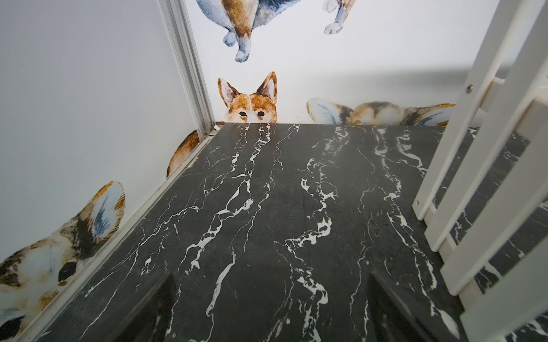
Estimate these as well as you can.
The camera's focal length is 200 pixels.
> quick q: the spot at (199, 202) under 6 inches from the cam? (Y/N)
N
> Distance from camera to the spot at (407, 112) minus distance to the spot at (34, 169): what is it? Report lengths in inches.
~7.5 inches
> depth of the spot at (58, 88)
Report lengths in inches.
~9.4 inches
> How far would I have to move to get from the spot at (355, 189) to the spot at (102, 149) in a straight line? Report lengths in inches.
~14.7 inches
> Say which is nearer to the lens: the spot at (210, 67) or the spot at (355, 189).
the spot at (355, 189)
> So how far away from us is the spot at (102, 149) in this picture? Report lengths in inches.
~11.7 inches
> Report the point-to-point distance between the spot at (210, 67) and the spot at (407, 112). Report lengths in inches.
~17.2 inches
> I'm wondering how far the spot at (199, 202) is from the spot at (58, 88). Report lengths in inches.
~8.3 inches
